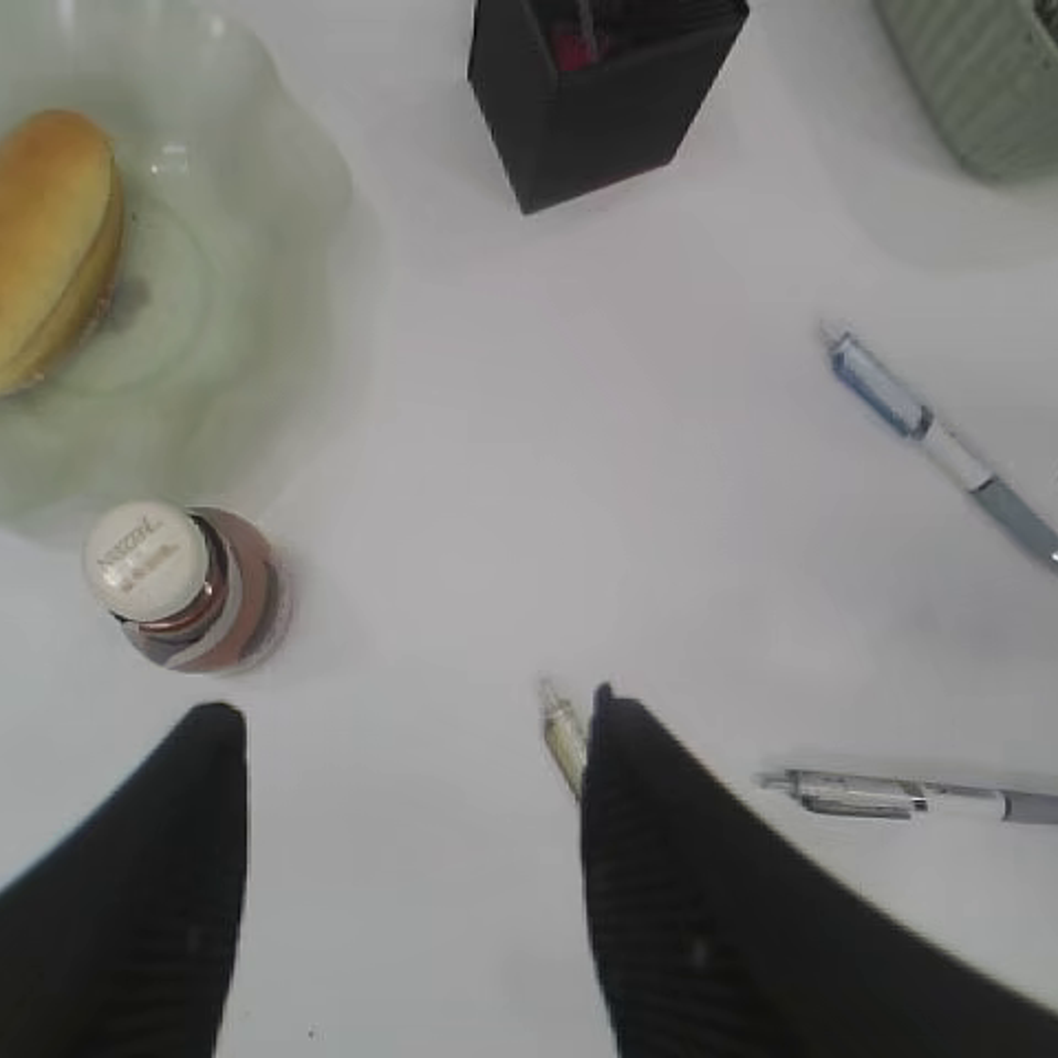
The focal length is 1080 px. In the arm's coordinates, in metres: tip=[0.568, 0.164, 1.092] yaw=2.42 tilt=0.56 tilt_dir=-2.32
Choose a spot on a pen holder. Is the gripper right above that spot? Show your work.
Pen holder: at (576, 131)
Spot straight below the gripper: (390, 723)
Offset right in the image ≈ 0.068 m
Offset up in the image ≈ 0.225 m
Image right, in the arm's axes = (cos(yaw), sin(yaw)) = (cos(2.42), sin(2.42)) = (-0.751, 0.661)
Image up, in the arm's axes = (-sin(yaw), cos(yaw)) = (-0.661, -0.751)
Move = offset right × image right + offset up × image up = 0.068 × (-0.751, 0.661) + 0.225 × (-0.661, -0.751) = (-0.200, -0.124) m
New position = tip + move = (0.568, 0.164) + (-0.200, -0.124) = (0.368, 0.040) m
Distance to move = √((-0.200)² + (-0.124)²) = 0.235 m
Lined up (within 0.02 m)? 0.235 ≥ 0.02, so no
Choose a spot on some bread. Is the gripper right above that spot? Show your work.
Bread: at (31, 241)
Spot straight below the gripper: (390, 723)
Offset right in the image ≈ -0.136 m
Offset up in the image ≈ 0.177 m
Image right, in the arm's axes = (cos(yaw), sin(yaw)) = (cos(2.42), sin(2.42)) = (-0.751, 0.661)
Image up, in the arm's axes = (-sin(yaw), cos(yaw)) = (-0.661, -0.751)
Move = offset right × image right + offset up × image up = -0.136 × (-0.751, 0.661) + 0.177 × (-0.661, -0.751) = (-0.015, -0.223) m
New position = tip + move = (0.568, 0.164) + (-0.015, -0.223) = (0.553, -0.059) m
Distance to move = √((-0.015)² + (-0.223)²) = 0.224 m
Lined up (within 0.02 m)? 0.224 ≥ 0.02, so no
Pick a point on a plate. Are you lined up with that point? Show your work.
Plate: at (199, 362)
Spot straight below the gripper: (390, 723)
Offset right in the image ≈ -0.084 m
Offset up in the image ≈ 0.151 m
Image right, in the arm's axes = (cos(yaw), sin(yaw)) = (cos(2.42), sin(2.42)) = (-0.751, 0.661)
Image up, in the arm's axes = (-sin(yaw), cos(yaw)) = (-0.661, -0.751)
Move = offset right × image right + offset up × image up = -0.084 × (-0.751, 0.661) + 0.151 × (-0.661, -0.751) = (-0.037, -0.169) m
New position = tip + move = (0.568, 0.164) + (-0.037, -0.169) = (0.531, -0.005) m
Distance to move = √((-0.037)² + (-0.169)²) = 0.173 m
Lined up (within 0.02 m)? 0.173 ≥ 0.02, so no
